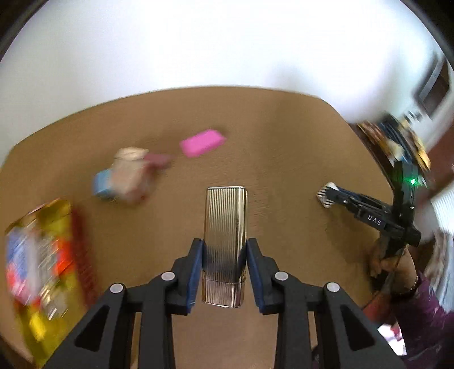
Q1. So how long's the pink box? No need to be exact. Say it as you would aloud.
A1. eighty millimetres

Q2. What depth does the camera see the gold ribbed metal case at? No need to be exact. Say it as you would aloud.
A2. one hundred twelve millimetres

Q3. How far do you reckon the brown table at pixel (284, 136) is from the gold ribbed metal case at pixel (224, 224)? No need to be exact. Say it as you would aloud.
A3. three hundred twenty-one millimetres

Q4. How far into the scene is the brown table, counting from the camera? No need to be exact. Say it as you would aloud.
A4. three hundred sixty millimetres

